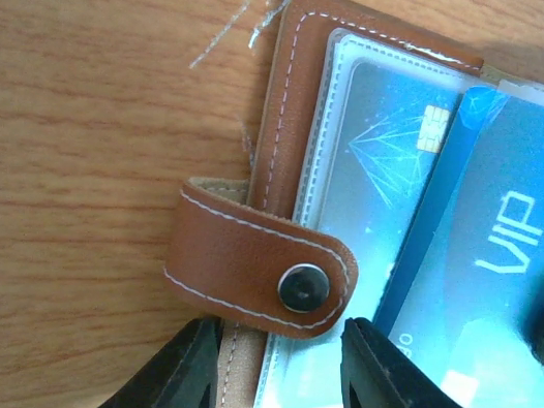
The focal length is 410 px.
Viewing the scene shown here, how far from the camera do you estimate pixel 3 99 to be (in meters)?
0.07

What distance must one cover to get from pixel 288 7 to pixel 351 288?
2.30 inches

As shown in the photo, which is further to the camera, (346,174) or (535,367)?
(535,367)

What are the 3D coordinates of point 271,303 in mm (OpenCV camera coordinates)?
(0, 19, 77)

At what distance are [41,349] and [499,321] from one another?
109 millimetres

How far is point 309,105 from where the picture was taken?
8.5cm

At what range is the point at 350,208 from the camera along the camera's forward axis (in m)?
0.09

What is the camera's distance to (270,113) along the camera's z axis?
85 millimetres

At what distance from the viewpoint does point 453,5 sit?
0.10 meters

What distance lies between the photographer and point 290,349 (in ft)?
0.32

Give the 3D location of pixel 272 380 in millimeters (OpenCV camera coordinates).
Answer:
(0, 43, 98)

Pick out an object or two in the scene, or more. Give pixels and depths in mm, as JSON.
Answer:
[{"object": "blue credit card", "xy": [389, 143], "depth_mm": 92}]

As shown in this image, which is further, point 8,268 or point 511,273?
point 511,273

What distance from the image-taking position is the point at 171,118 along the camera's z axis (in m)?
0.08

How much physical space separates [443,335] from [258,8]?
0.294 feet

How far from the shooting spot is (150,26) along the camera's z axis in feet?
0.25

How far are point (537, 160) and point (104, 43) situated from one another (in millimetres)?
99
